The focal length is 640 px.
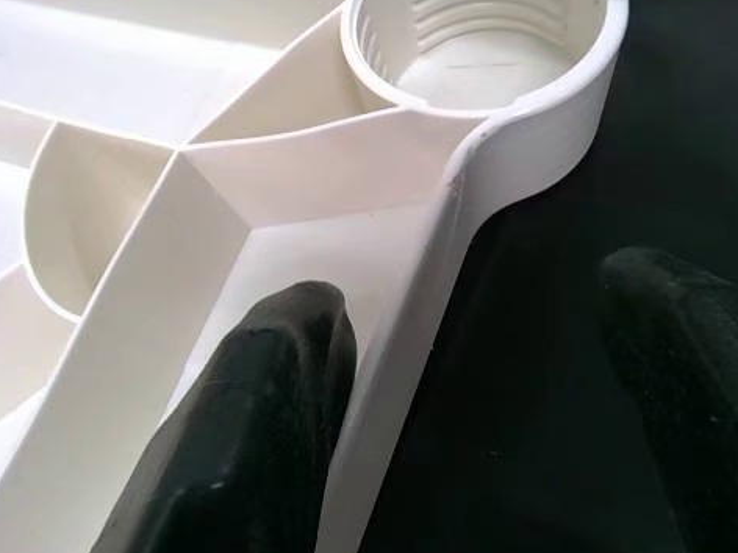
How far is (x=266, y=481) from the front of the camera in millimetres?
64

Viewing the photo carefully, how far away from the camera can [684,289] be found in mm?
76

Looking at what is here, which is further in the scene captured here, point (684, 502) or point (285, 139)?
point (285, 139)

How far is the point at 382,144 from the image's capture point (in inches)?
5.00

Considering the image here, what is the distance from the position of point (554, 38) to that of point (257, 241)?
0.088 metres

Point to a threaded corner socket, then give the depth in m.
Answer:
(480, 16), 0.159 m

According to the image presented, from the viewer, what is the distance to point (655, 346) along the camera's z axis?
7.6cm

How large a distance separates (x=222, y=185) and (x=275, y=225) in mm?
16

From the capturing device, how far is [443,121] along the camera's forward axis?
0.387 ft

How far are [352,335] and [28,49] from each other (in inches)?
7.00

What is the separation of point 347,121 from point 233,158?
2.8cm

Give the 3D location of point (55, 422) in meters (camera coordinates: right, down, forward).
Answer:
(-0.054, 0.025, 0.115)

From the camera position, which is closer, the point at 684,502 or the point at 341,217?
the point at 684,502

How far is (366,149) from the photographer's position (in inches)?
5.08

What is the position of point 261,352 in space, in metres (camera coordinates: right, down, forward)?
(-0.012, 0.009, 0.074)

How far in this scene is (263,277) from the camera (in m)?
0.148

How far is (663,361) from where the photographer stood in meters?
0.074
